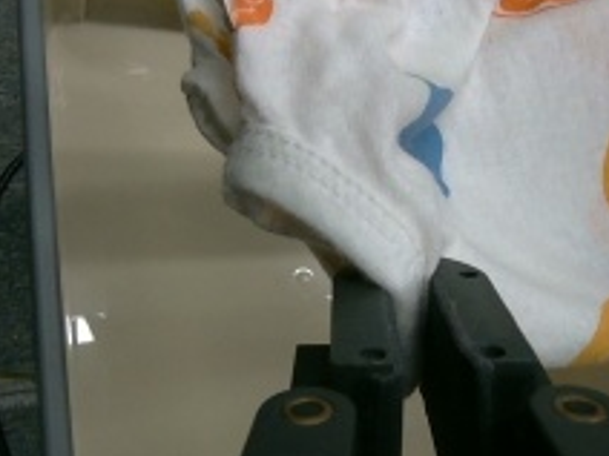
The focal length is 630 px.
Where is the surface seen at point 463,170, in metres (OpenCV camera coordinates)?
(0.033, -0.012, 0.126)

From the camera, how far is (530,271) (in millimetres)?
122

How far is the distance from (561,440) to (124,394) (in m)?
0.176

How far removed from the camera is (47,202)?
135 mm

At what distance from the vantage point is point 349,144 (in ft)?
0.304

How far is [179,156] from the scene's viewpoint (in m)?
0.253

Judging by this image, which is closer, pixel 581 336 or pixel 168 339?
pixel 581 336

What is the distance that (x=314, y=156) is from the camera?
9.0cm

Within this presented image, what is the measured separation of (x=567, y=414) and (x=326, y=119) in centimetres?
5.3

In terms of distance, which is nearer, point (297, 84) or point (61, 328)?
point (297, 84)

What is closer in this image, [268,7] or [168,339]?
[268,7]

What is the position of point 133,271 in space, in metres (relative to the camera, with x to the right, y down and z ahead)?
(-0.061, 0.016, 0.228)

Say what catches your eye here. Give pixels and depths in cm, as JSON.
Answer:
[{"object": "bare beige floor", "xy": [162, 354], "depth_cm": 22.0}]

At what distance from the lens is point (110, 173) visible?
239mm

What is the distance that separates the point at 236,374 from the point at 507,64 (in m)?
0.143

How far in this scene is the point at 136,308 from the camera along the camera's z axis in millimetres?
223

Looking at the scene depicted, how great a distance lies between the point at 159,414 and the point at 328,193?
0.490 feet

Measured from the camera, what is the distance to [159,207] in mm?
241
